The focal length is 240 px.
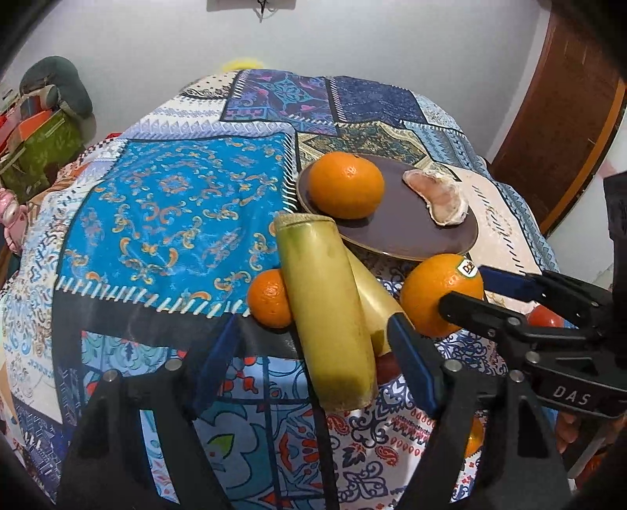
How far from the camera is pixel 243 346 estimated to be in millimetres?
139

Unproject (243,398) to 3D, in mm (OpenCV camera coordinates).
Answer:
(-42, 85, 118)

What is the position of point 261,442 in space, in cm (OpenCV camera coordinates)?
(-3.0, 10.7, 10.2)

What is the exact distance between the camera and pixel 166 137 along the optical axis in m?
0.28

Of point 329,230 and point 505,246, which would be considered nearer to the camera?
point 329,230

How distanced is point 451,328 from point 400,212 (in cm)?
13.6

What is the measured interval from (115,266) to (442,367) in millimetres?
216

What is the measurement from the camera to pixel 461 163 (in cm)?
38.8

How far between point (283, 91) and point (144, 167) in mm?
331

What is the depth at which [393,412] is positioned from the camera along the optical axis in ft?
0.41

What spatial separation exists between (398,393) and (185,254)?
0.607 ft

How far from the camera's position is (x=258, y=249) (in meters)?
0.18

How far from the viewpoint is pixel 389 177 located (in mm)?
277

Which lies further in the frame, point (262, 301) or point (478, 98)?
point (478, 98)

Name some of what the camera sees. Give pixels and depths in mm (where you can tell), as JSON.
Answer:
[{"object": "small orange", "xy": [473, 437]}, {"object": "yellow stalk", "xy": [328, 309], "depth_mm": 115}]

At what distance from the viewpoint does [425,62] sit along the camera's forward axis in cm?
97.6

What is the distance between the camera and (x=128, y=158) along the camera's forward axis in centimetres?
23.7

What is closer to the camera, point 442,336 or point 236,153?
point 442,336
